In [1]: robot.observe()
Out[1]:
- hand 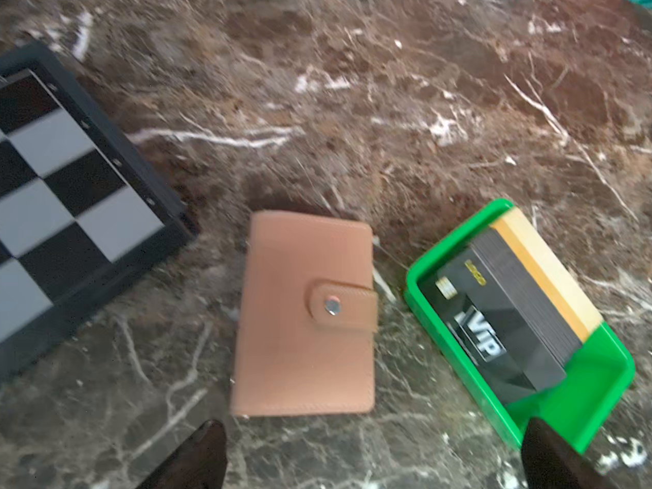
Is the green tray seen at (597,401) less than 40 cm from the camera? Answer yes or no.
yes
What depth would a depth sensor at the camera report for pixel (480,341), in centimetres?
20.4
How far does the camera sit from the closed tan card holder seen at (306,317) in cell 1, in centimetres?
20.1
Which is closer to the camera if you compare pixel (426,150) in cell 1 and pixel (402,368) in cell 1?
pixel (402,368) in cell 1
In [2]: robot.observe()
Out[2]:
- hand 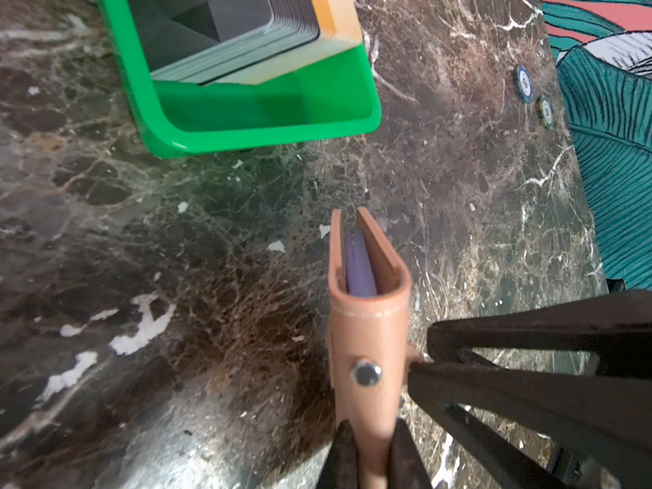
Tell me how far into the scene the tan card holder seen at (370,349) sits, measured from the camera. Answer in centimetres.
7.4
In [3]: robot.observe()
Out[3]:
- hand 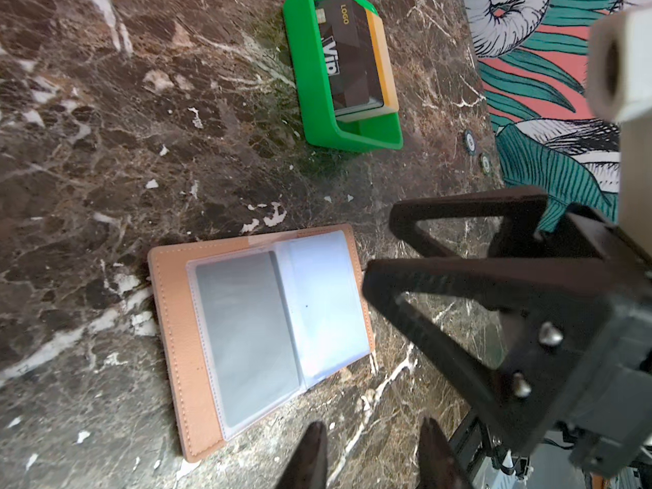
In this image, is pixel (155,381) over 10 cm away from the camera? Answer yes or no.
yes
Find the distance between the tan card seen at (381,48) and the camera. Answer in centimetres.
30.8
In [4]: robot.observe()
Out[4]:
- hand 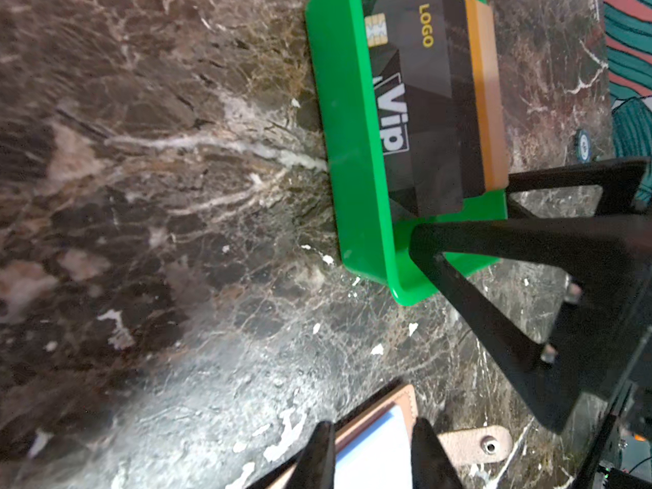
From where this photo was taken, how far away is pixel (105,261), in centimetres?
11.3
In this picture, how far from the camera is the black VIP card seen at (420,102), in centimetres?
14.0
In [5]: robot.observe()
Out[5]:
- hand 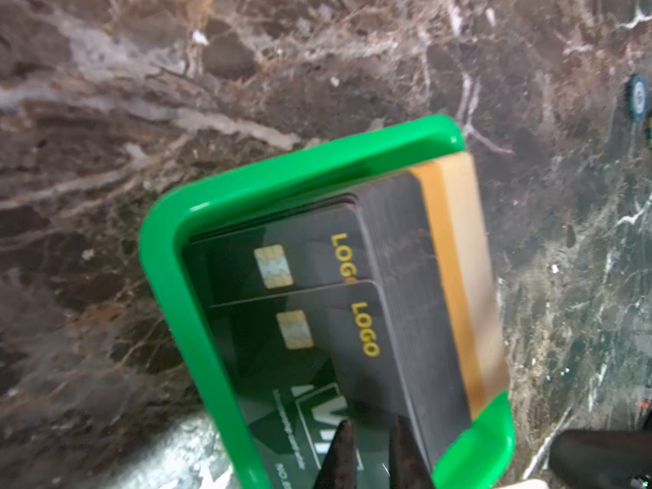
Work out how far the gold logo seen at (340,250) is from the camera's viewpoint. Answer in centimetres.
8.8
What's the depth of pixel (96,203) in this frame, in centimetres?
9.8
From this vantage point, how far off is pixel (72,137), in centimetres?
9.5
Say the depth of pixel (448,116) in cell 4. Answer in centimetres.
13.7
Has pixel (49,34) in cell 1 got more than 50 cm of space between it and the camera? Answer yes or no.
no
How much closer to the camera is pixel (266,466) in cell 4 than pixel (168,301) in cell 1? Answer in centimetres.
7.5
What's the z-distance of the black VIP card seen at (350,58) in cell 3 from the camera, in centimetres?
27.8
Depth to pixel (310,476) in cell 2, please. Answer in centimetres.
15.5
